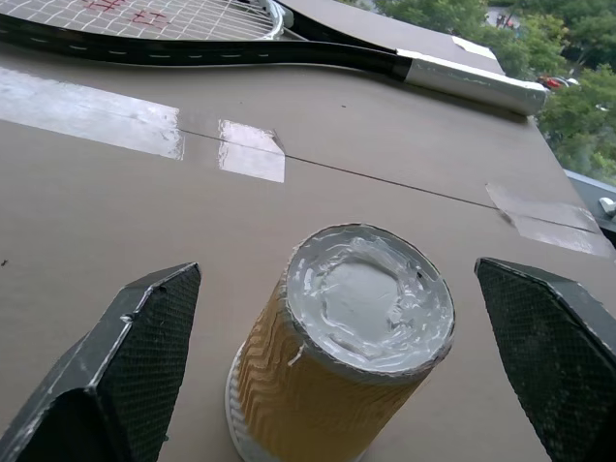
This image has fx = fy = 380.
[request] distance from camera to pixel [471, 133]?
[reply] Roughly 0.42 meters.
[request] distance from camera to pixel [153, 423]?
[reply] Roughly 0.07 meters.
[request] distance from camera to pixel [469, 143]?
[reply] Roughly 0.40 meters.
